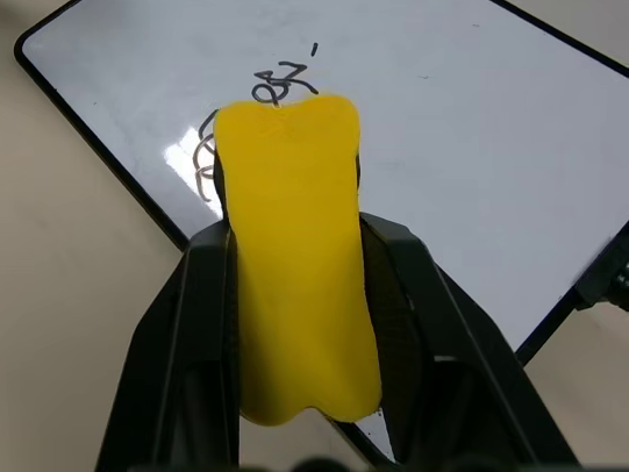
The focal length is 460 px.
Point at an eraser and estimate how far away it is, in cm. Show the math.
Location: (295, 264)
Opposite edges: (284, 105), (310, 407)
Apparent span = √((310 - 284)² + (407 - 105)²) = 303 px
Physical span ≈ 5.9 cm
Depth = focal length · physical span / apparent span = 460 · 5.9 / 303 = 9.0 cm
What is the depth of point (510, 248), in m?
0.16
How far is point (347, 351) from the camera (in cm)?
8.2
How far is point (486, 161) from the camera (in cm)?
17.8
